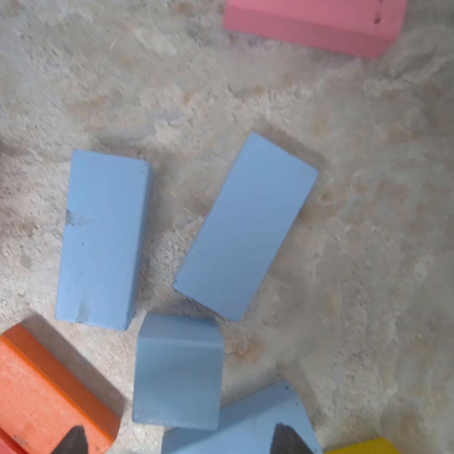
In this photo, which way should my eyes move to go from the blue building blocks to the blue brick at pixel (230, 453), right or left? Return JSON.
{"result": "right"}

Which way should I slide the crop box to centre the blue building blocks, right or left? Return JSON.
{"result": "left"}

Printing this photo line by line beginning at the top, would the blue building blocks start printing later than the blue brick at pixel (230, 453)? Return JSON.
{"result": "no"}

